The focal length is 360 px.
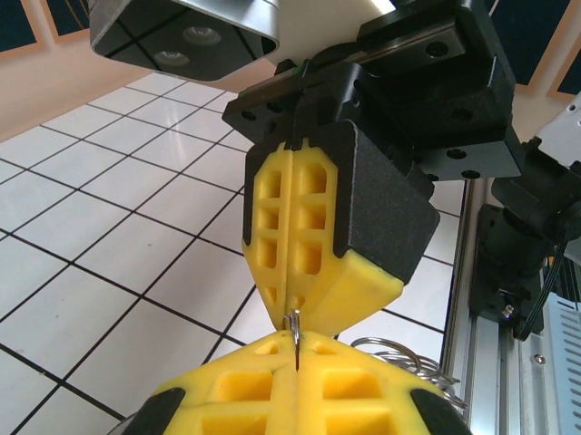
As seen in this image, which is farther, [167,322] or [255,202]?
[167,322]

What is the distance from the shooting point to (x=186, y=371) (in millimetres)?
320

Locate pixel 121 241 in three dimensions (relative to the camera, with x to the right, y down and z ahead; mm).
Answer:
(-202, 26, 431)

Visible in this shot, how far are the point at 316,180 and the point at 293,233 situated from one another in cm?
1.8

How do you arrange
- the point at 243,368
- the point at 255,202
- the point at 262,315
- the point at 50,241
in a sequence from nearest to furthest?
the point at 243,368 → the point at 255,202 → the point at 262,315 → the point at 50,241

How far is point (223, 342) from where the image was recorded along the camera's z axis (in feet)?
1.124

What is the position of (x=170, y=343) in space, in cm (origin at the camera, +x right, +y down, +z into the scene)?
(-11.2, 11.8, 33.8)

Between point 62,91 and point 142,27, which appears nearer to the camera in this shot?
point 142,27

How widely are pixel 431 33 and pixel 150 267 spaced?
0.377 m

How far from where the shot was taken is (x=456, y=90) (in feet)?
0.355

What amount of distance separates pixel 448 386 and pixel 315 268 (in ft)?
0.900

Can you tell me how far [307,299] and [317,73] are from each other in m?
0.074

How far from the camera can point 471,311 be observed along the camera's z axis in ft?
1.261

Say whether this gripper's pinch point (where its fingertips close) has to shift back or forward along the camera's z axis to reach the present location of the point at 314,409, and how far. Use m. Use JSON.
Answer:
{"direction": "back", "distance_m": 0.035}

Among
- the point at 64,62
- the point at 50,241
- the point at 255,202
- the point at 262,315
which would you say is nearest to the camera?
the point at 255,202

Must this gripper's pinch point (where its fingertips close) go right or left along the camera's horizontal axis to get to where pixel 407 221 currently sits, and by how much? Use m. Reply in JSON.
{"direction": "right", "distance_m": 0.037}

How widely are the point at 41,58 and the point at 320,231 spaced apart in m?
0.731

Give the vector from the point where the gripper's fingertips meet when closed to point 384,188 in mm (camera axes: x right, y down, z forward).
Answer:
(28, -43, 15)

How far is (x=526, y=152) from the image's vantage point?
0.350 m

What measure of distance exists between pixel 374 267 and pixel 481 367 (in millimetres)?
306

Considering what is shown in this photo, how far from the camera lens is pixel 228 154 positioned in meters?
0.583

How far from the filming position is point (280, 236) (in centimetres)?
11.9

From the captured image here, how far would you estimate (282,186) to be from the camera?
0.120 meters

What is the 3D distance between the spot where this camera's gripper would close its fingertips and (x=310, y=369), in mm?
23

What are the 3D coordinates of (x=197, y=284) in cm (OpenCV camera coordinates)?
(-9.9, 7.0, 39.1)

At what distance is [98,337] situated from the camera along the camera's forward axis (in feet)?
1.108

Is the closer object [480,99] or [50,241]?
[480,99]
